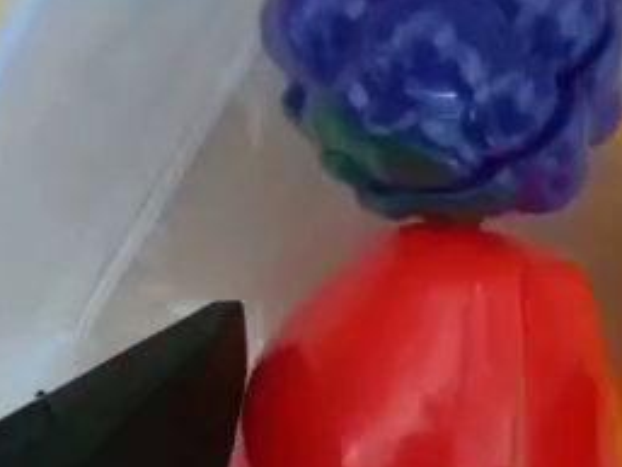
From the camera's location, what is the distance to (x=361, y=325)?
98mm

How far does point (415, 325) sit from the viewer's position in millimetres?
96

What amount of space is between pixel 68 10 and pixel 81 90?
13 mm

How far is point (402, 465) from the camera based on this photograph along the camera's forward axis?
0.092 meters

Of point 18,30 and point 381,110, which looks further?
point 18,30

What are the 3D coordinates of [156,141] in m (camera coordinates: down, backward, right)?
(-0.016, -0.136, -0.026)

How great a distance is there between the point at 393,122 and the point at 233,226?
0.197ft

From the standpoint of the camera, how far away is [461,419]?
9.2 centimetres

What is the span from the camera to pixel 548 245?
0.451 ft

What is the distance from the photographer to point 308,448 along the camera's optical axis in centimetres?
9.5

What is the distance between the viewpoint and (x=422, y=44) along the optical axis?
0.083 meters

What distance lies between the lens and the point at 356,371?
9.6 centimetres

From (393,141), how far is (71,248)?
0.075 meters

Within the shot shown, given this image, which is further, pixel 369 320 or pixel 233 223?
pixel 233 223

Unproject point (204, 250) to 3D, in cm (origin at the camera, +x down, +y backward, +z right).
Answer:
(0.3, -14.1, -1.8)

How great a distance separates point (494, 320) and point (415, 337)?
10mm

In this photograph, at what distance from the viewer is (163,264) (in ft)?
0.467

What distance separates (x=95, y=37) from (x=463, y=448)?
87 mm

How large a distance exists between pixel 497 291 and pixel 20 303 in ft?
0.288

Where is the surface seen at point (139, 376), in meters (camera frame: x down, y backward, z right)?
(0.014, -0.082, -0.017)

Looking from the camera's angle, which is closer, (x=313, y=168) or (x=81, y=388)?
(x=81, y=388)
